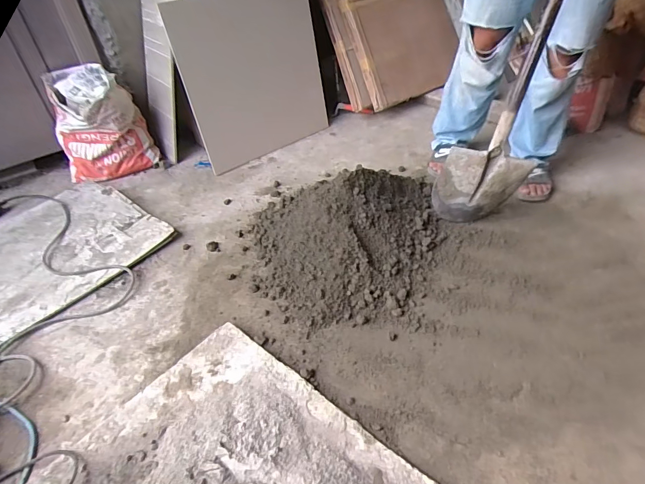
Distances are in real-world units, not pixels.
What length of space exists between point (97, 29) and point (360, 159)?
3.661 ft

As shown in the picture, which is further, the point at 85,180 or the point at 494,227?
the point at 85,180

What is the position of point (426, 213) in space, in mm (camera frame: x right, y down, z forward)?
(316, -86, 1196)

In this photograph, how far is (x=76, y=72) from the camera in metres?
1.45

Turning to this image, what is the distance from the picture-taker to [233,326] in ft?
3.08

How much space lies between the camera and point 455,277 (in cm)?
103.8

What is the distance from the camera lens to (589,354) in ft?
2.77

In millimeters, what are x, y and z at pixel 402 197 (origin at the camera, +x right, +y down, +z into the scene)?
(247, -136, 1207)

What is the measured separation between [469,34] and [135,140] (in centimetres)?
123.5

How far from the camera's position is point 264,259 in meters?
1.11

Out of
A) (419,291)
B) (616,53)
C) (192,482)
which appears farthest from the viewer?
(616,53)

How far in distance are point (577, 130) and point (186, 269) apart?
156.4 centimetres

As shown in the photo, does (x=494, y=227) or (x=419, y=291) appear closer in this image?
(x=419, y=291)

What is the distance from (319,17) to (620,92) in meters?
1.25

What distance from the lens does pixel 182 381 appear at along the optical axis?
81.2 centimetres

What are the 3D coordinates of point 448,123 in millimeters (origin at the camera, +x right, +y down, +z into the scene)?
(441, -412, 1372)

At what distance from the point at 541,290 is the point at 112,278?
112.1cm

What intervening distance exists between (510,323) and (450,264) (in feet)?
0.72

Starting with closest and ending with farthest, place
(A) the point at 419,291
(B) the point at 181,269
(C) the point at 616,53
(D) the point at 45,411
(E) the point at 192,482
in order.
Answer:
(E) the point at 192,482 → (D) the point at 45,411 → (A) the point at 419,291 → (B) the point at 181,269 → (C) the point at 616,53

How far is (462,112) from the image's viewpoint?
1.30m

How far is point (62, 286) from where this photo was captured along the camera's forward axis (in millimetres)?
1029

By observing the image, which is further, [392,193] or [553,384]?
[392,193]

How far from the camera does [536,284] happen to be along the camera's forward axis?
1001 mm
